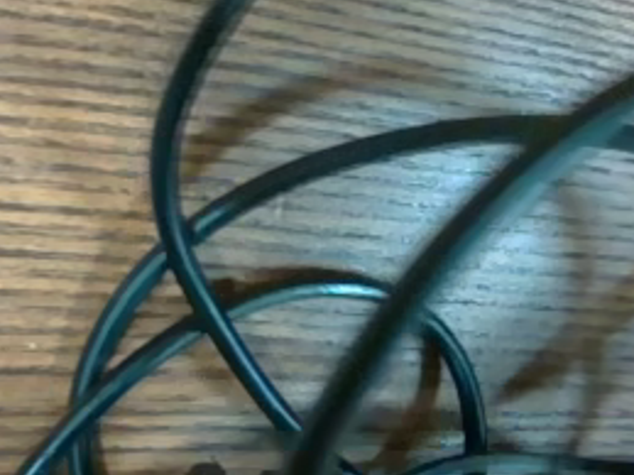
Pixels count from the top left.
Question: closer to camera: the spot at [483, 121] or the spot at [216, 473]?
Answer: the spot at [216, 473]

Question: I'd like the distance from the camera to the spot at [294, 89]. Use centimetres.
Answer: 10.7 centimetres

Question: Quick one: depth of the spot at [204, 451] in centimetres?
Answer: 11.5 centimetres

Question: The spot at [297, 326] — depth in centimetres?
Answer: 11.6 centimetres

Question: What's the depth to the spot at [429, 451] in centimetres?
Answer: 13.3 centimetres

